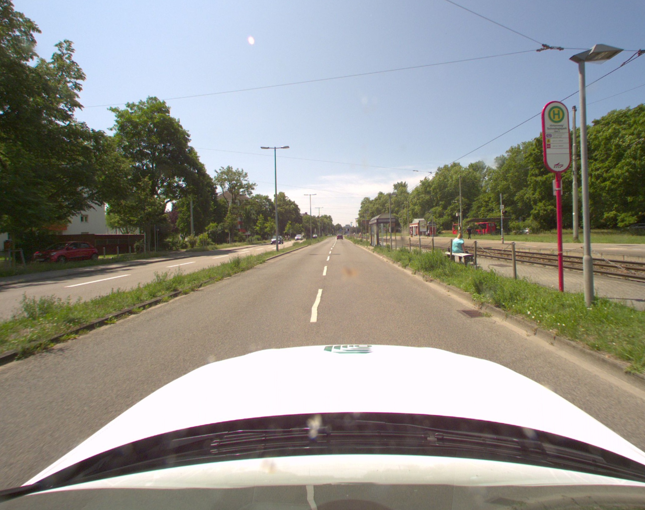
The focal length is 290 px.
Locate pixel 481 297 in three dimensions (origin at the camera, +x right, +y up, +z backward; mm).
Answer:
(3304, -871, -5951)

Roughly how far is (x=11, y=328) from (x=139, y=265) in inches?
644

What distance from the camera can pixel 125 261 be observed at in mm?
21876

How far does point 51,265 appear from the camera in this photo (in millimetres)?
17150

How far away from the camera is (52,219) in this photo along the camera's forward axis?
1719 centimetres

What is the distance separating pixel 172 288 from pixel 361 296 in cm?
490

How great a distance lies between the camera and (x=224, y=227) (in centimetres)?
5221

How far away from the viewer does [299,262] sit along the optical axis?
1604 cm

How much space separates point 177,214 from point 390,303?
64459 millimetres

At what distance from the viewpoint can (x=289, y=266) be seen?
14.0m

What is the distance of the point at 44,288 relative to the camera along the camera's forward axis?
1075cm

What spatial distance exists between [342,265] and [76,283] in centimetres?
1025

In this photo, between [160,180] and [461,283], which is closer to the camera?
[461,283]

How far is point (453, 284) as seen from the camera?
7.72 m

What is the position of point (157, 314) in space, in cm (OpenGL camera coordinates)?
(-315, -112, -605)

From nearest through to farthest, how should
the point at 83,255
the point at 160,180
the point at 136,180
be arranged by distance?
the point at 83,255 → the point at 136,180 → the point at 160,180

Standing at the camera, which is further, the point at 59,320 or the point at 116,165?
the point at 116,165

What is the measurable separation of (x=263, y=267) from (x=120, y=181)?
19.8m

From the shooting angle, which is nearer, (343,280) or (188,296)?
(188,296)

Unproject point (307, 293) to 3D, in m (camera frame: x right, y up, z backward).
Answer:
(-0.36, -0.96, -7.72)

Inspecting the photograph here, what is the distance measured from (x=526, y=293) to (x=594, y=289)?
3.43 ft

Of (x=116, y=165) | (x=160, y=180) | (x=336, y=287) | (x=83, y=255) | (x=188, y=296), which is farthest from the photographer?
(x=160, y=180)

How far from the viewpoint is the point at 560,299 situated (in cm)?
463
